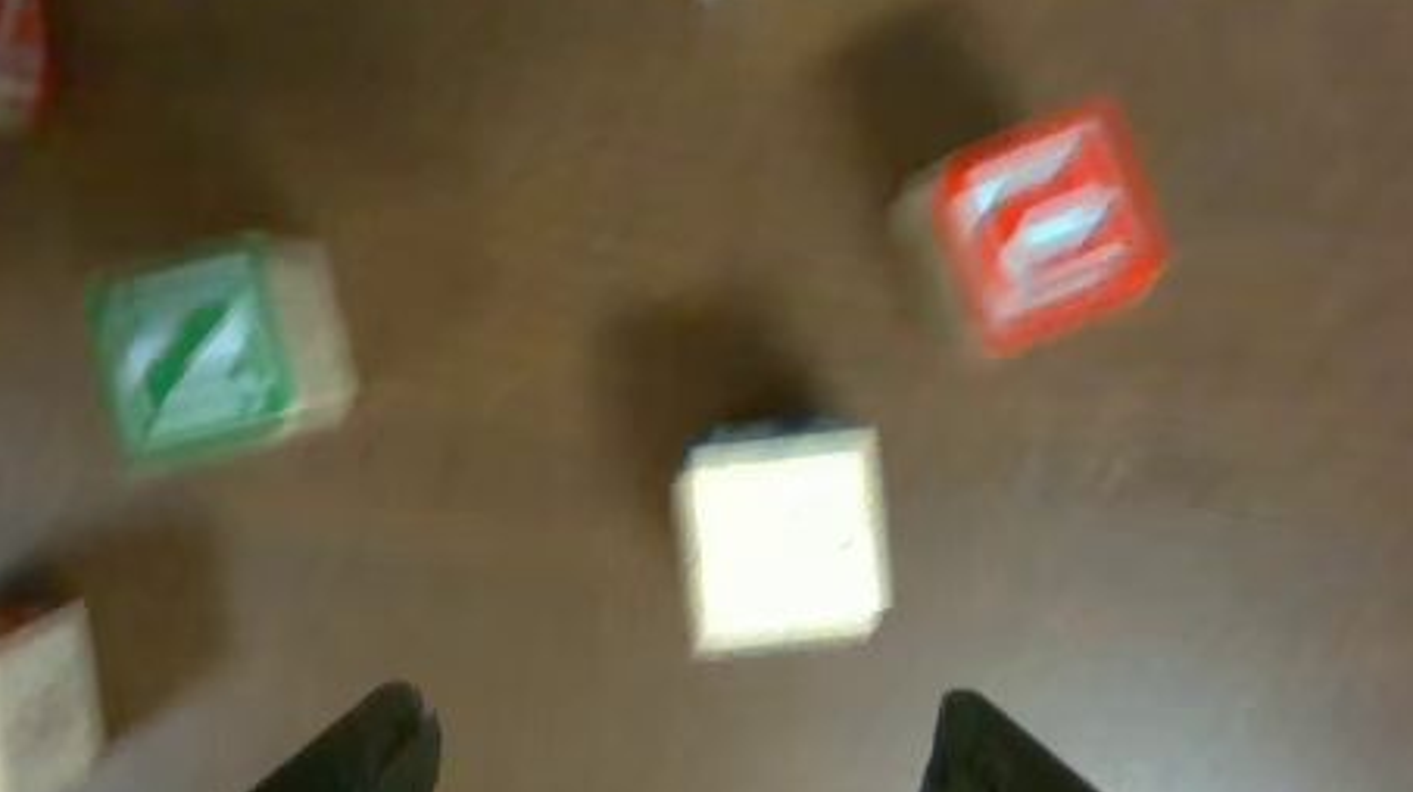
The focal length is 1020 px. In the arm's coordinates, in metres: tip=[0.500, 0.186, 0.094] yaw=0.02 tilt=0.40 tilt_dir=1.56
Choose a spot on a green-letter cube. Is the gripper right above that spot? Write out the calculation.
Green-letter cube: at (219, 350)
Going straight down, the gripper lands at: (668, 530)
Gap right in the picture ~ -0.073 m
Gap up in the picture ~ 0.035 m
Picture right, in the arm's axes = (cos(yaw), sin(yaw)) = (cos(0.02), sin(0.02)) = (1.000, 0.020)
Picture up, in the arm's axes = (-sin(yaw), cos(yaw)) = (-0.020, 1.000)
Move = gap right * picture right + gap up * picture up = -0.073 * (1.000, 0.020) + 0.035 * (-0.020, 1.000) = (-0.074, 0.034) m
Goal = tip + move = (0.500, 0.186) + (-0.074, 0.034) = (0.426, 0.220) m
Distance to move = sqrt((-0.074)**2 + 0.034**2) = 0.081 m
Lined up (within 0.02 m)? 0.081 >= 0.02, so no
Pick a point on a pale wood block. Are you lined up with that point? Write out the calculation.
Pale wood block: at (778, 534)
Going straight down, the gripper lands at: (668, 530)
Gap right in the picture ~ 0.018 m
Gap up in the picture ~ 0.006 m
Picture right, in the arm's axes = (cos(yaw), sin(yaw)) = (cos(0.02), sin(0.02)) = (1.000, 0.020)
Picture up, in the arm's axes = (-sin(yaw), cos(yaw)) = (-0.020, 1.000)
Move = gap right * picture right + gap up * picture up = 0.018 * (1.000, 0.020) + 0.006 * (-0.020, 1.000) = (0.018, 0.006) m
Goal = tip + move = (0.500, 0.186) + (0.018, 0.006) = (0.518, 0.192) m
Distance to move = sqrt(0.018**2 + 0.006**2) = 0.019 m
Lined up (within 0.02 m)? 0.019 < 0.02, so yes
